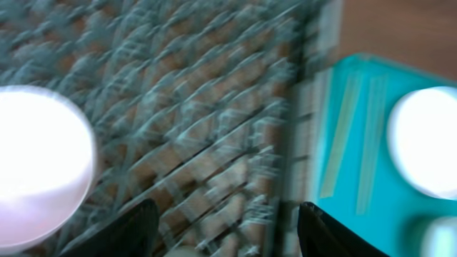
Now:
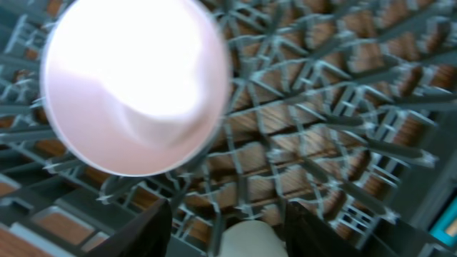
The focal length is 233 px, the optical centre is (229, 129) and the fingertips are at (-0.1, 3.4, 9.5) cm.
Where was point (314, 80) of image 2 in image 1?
[220, 129]
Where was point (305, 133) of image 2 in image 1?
[233, 167]
